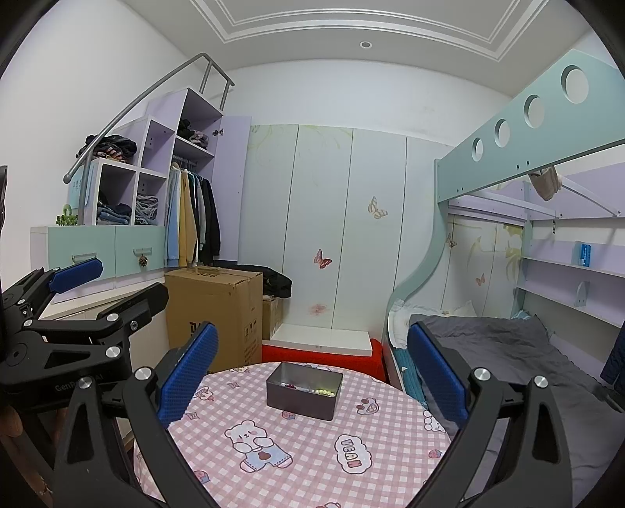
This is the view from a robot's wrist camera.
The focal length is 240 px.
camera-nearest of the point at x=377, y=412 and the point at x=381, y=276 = The point at x=377, y=412
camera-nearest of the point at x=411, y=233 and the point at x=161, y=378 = The point at x=161, y=378
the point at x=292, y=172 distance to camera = 5 feet
